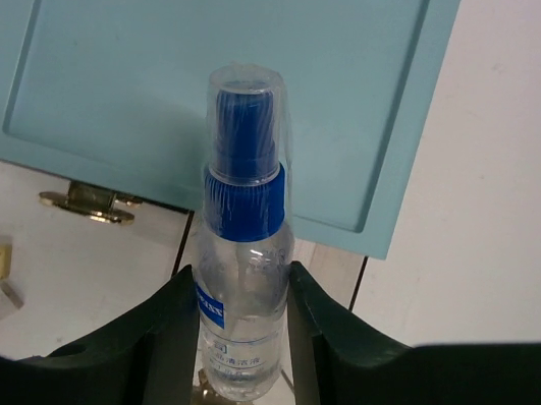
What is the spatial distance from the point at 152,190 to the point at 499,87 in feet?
1.085

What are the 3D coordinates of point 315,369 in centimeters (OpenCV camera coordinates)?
(0.8, 3.1, 7.3)

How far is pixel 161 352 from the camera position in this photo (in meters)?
0.083

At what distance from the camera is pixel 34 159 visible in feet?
0.429

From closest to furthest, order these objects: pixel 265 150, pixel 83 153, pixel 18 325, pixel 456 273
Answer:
pixel 265 150 → pixel 83 153 → pixel 18 325 → pixel 456 273

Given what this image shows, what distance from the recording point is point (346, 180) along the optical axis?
0.530 feet

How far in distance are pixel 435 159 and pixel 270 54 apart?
23.4 cm

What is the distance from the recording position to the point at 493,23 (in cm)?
34.6

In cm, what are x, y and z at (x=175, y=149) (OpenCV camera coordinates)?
(-3.4, -1.9, 14.4)

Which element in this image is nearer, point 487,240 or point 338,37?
point 338,37

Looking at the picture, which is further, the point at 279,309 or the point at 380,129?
the point at 380,129

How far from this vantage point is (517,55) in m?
0.353

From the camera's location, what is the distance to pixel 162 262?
28.7 cm

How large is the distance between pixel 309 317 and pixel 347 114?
0.094 meters

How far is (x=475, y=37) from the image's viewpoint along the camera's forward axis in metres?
0.342

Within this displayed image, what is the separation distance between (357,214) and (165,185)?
0.076 meters

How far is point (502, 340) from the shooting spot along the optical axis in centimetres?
36.9
